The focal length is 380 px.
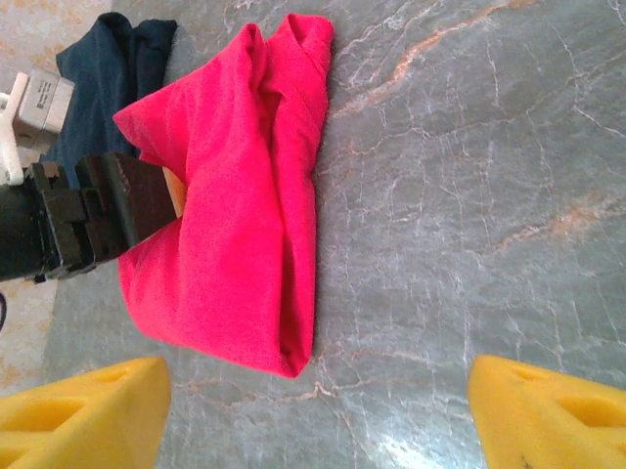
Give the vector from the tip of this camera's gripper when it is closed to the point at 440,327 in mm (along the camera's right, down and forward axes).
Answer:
(56, 9, 81)

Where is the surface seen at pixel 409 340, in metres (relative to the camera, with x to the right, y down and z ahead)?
(0.044, 0.053, 0.184)

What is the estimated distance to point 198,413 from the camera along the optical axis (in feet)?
0.923

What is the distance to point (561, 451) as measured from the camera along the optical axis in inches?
2.37

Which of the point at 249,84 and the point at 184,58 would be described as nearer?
the point at 249,84

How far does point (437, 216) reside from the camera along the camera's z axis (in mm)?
181

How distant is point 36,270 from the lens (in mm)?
212

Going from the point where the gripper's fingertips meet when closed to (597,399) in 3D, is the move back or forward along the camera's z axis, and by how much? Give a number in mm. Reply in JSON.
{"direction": "back", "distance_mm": 23}

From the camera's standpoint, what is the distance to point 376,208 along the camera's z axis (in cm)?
20.3

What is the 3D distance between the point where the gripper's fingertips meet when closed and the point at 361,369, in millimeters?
114

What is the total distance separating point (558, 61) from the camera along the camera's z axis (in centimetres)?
15.5

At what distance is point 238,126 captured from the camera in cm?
21.0

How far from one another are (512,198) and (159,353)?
295mm

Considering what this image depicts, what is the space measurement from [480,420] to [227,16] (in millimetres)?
333

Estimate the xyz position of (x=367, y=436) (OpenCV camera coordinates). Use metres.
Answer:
(0.025, 0.104, 0.192)

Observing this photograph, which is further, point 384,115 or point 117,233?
point 117,233

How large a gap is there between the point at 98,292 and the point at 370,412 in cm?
34.9

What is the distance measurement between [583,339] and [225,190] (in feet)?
0.580

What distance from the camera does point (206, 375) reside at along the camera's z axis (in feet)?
0.916

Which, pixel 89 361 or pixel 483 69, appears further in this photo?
pixel 89 361

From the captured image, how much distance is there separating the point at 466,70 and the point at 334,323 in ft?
0.475

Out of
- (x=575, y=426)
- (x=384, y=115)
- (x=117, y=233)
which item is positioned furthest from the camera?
(x=117, y=233)

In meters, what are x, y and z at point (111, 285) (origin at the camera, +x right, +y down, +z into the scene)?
(-0.215, 0.057, 0.396)

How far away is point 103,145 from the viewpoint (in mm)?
375

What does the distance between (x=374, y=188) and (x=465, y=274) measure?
0.065 m

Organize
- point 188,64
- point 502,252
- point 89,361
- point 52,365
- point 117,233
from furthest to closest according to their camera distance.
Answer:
point 52,365, point 89,361, point 188,64, point 117,233, point 502,252

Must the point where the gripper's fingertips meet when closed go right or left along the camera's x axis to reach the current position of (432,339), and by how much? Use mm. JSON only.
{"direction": "right", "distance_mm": 53}
